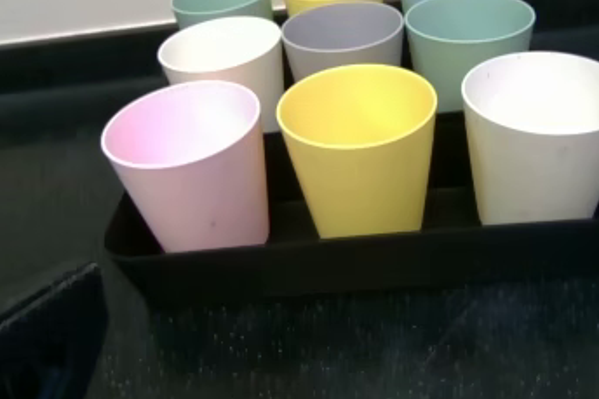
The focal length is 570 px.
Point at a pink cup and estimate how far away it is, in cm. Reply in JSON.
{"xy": [183, 136], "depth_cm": 29.8}
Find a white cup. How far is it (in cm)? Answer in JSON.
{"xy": [547, 100], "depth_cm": 28.2}
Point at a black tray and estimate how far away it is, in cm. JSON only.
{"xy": [462, 251], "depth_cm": 26.8}
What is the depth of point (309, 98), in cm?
29.6
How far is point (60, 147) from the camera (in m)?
0.44
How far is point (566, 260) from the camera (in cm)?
27.4
